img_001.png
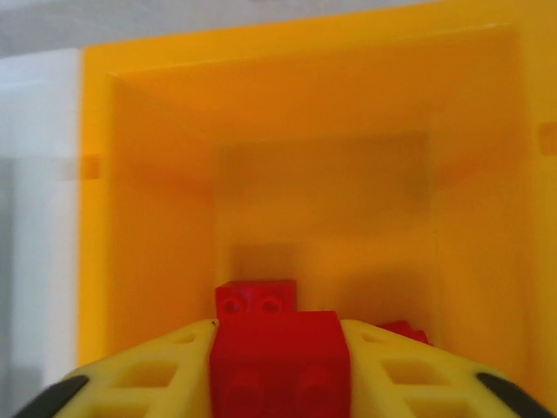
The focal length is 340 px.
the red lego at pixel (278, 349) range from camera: 2.9 inches
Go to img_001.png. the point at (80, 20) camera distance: 7.5 inches
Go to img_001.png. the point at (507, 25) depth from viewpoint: 3.1 inches
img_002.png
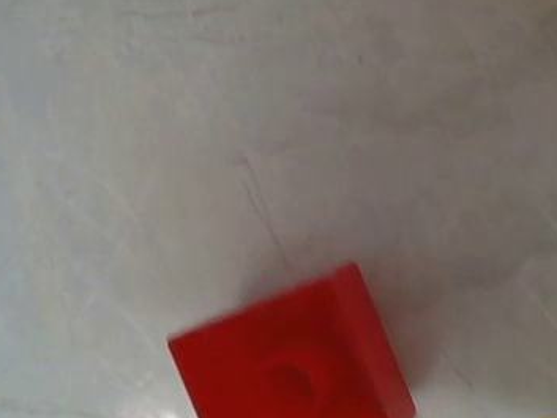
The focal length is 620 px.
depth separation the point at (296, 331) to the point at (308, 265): 0.9 inches
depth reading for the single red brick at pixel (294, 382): 4.0 inches
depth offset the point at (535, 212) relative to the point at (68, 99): -1.2 inches
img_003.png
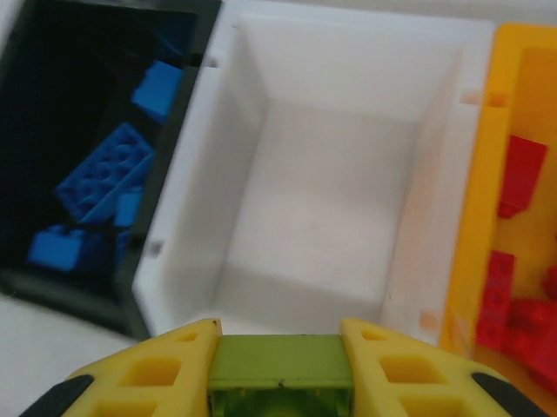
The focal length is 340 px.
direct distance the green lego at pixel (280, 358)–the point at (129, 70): 9.0 inches
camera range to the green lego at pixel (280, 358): 2.9 inches
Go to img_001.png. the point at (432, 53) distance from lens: 3.6 inches
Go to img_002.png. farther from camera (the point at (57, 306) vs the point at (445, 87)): the point at (57, 306)
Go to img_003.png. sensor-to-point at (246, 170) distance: 8.3 inches
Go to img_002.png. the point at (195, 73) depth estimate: 5.0 inches
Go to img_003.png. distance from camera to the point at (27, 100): 7.6 inches
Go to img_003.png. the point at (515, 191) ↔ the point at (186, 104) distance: 6.6 inches
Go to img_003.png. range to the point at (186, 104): 6.0 inches
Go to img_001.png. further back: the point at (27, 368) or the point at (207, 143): the point at (27, 368)
